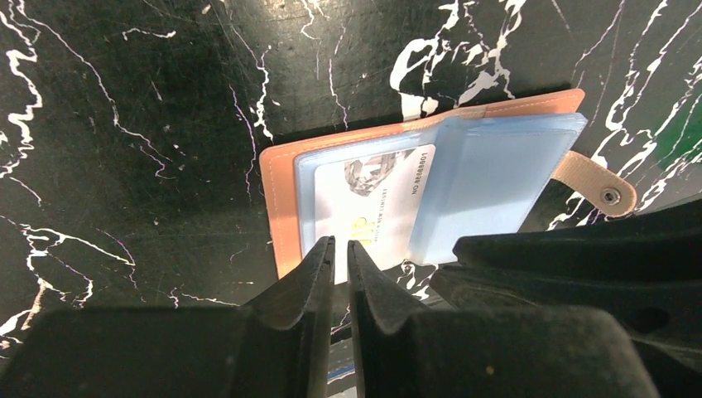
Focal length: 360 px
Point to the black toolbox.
I don't see a black toolbox.
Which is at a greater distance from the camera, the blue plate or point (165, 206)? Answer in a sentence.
This image doesn't seem to have a blue plate in it.
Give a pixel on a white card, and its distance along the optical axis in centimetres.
(372, 202), 17 cm
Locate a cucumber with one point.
This image doesn't seem to have a cucumber in it.
